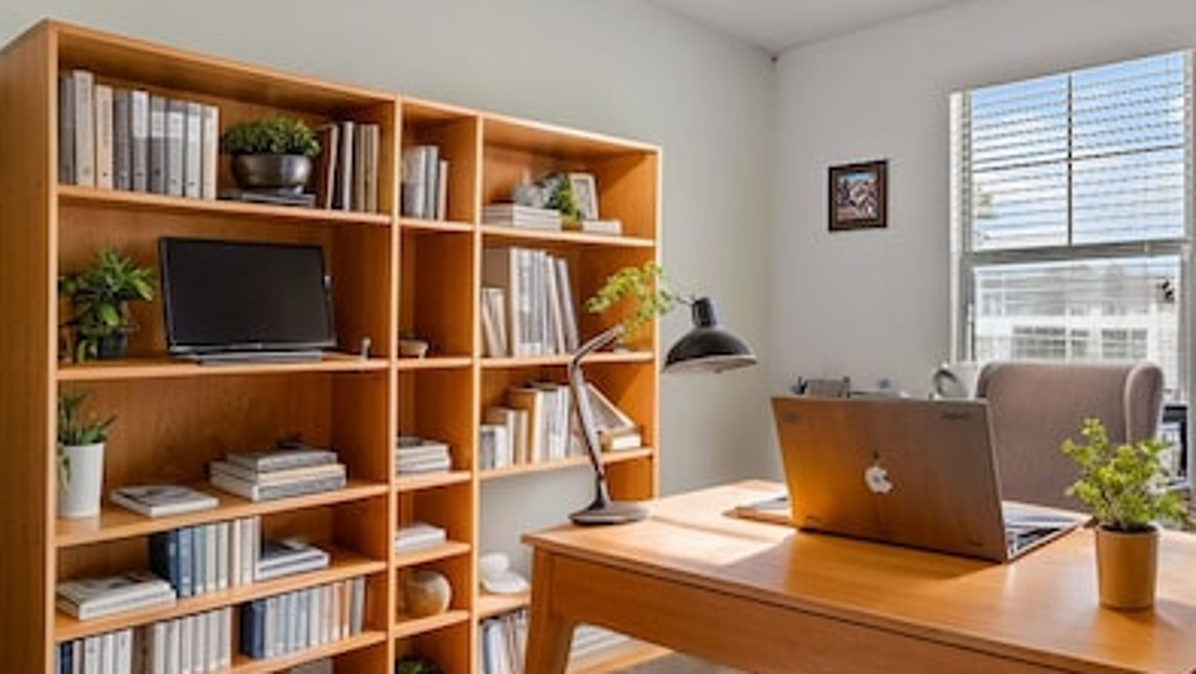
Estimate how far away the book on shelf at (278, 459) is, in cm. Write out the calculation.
Endpoints: (222, 463), (333, 450)
Actual size ~ 29.8 cm
Size in the image = sqrt((333 - 222)**2 + (463 - 450)**2) = 112 px
Focal length ~ 960 px
Depth = focal length * actual size / size in the image = 960 * 29.8 / 112 = 255.4 cm
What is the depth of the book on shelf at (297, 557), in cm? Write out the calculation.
Endpoints: (256, 565), (330, 559)
Actual size ~ 20.1 cm
Size in the image = sqrt((330 - 256)**2 + (565 - 559)**2) = 74 px
Depth = focal length * actual size / size in the image = 960 * 20.1 / 74 = 260.8 cm
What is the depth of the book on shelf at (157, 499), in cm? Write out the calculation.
Endpoints: (111, 501), (216, 497)
Actual size ~ 25.7 cm
Size in the image = sqrt((216 - 111)**2 + (501 - 497)**2) = 105 px
Depth = focal length * actual size / size in the image = 960 * 25.7 / 105 = 235.0 cm
